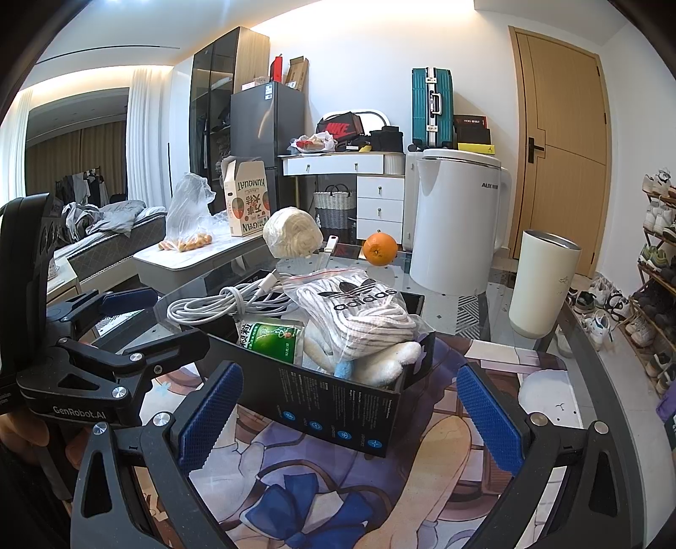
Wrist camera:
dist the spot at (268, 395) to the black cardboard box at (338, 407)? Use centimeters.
6 cm
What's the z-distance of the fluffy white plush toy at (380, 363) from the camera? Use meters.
0.14 m
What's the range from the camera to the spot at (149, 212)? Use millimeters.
1355 mm
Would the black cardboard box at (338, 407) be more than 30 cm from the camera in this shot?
no
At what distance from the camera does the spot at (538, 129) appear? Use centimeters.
134 cm
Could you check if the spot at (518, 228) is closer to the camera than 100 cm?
no
